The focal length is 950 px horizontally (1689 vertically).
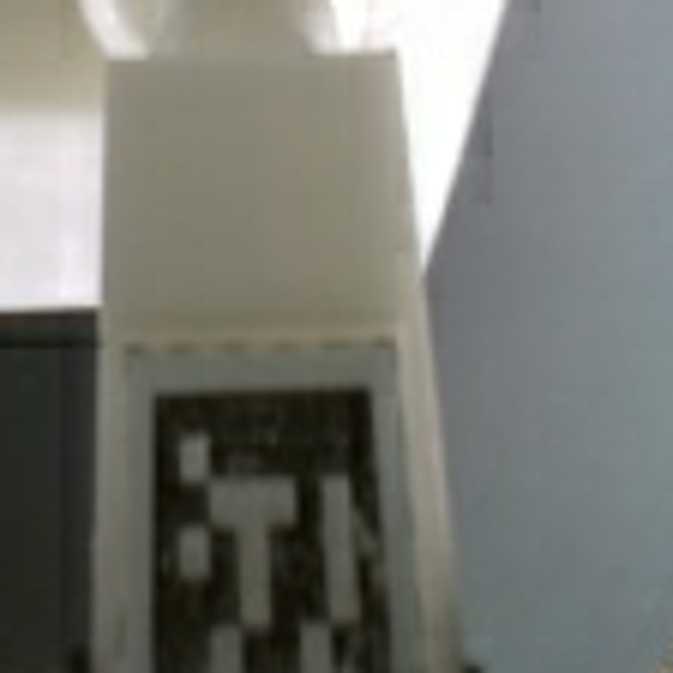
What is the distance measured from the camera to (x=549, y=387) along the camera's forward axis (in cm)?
24.8

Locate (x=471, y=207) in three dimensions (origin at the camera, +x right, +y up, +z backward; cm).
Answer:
(2.9, 1.6, -20.8)

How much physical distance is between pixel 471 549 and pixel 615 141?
94mm

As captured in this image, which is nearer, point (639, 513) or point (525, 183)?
point (525, 183)

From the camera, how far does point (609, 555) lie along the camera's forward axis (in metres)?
0.297

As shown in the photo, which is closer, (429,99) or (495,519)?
(429,99)

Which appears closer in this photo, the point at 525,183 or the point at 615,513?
the point at 525,183

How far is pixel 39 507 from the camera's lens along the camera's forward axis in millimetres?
229

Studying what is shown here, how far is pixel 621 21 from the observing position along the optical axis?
7.51 inches

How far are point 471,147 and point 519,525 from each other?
0.097m

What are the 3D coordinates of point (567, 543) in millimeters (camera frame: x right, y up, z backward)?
(66, -33, -288)

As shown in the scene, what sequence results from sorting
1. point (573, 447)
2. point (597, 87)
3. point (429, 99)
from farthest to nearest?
point (573, 447), point (597, 87), point (429, 99)

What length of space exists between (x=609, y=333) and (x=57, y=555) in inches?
5.57

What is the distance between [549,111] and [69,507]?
12.5 centimetres

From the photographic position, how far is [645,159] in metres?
0.212

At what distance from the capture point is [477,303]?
22.5 cm

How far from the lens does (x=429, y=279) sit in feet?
0.715

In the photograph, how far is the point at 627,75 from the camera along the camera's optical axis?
7.82 inches

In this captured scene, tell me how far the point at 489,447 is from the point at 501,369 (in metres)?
0.020

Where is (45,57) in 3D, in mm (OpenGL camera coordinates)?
(-43, 23, -136)

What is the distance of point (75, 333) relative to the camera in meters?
0.202

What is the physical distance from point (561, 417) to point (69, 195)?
0.152 meters

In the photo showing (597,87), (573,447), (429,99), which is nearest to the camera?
(429,99)
